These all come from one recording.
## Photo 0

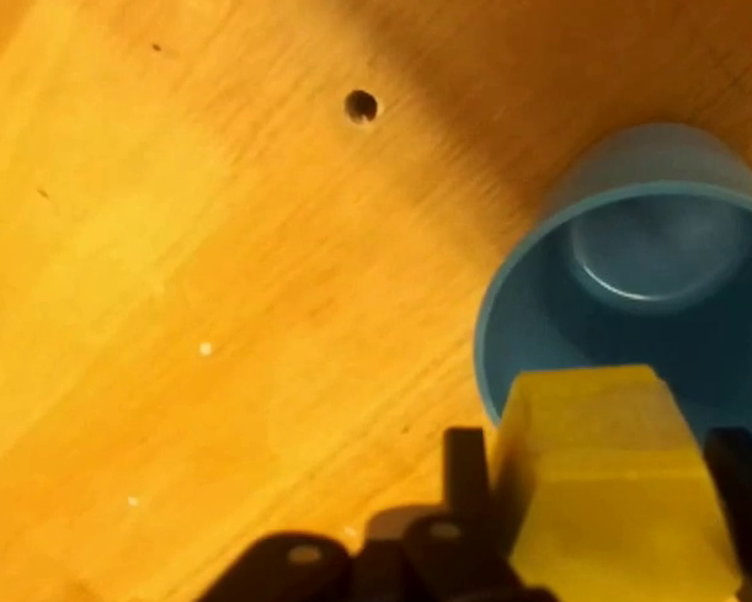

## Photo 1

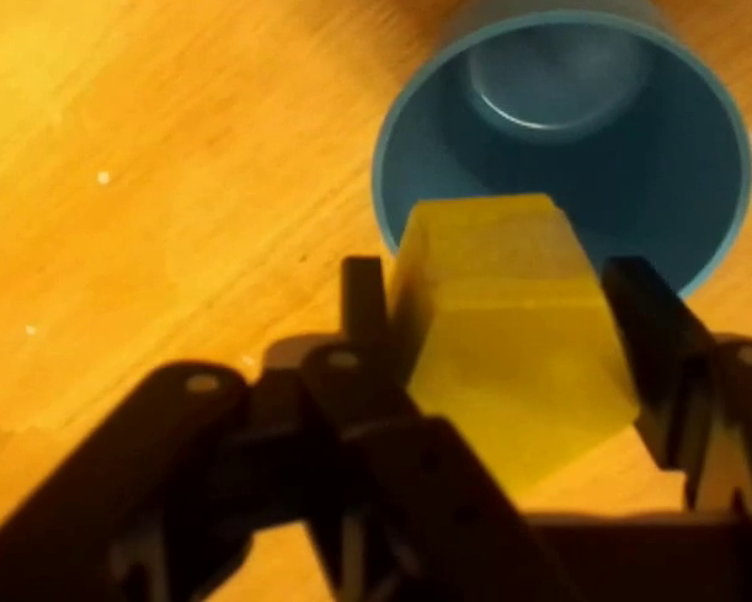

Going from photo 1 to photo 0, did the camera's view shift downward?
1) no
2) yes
1
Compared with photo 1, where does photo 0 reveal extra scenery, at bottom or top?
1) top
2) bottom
1
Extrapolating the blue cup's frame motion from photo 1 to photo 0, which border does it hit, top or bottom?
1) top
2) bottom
2
